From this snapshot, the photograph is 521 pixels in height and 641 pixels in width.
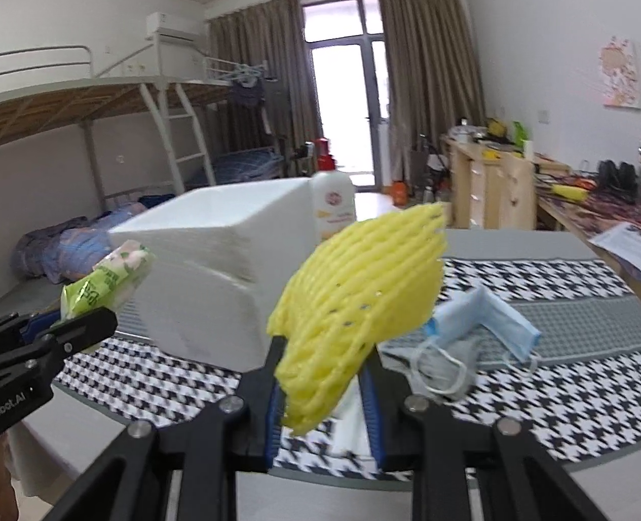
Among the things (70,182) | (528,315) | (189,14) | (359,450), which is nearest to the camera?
(359,450)

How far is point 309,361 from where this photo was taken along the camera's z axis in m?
0.091

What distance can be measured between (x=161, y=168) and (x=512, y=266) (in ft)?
11.137

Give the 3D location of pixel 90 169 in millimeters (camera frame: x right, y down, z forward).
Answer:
(-1984, -794, 2058)

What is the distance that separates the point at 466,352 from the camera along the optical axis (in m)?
0.261

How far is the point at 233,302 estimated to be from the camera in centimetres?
24.9

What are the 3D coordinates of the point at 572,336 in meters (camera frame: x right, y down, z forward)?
(0.288, 0.086, 0.261)

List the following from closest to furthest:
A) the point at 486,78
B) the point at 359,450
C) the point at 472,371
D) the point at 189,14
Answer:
the point at 359,450, the point at 472,371, the point at 486,78, the point at 189,14

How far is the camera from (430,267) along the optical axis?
115 mm

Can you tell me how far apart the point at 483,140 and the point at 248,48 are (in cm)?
305.4

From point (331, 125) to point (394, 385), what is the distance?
13.128 feet

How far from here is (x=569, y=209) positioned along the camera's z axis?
25.20 inches

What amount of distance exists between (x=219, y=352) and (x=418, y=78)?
3645 mm

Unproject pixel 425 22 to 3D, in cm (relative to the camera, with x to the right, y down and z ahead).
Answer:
(119.6, -274.5, 264.7)

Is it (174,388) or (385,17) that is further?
(385,17)

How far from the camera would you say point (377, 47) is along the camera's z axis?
3.088 metres

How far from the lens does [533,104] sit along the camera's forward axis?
5.315 ft

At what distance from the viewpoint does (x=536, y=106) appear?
1.588 m

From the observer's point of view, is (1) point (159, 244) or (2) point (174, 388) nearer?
(1) point (159, 244)

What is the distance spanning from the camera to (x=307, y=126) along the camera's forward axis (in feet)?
11.778

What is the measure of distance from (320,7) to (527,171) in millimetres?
3775

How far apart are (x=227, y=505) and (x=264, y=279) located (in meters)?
0.229

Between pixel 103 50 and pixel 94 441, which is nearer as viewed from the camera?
pixel 94 441
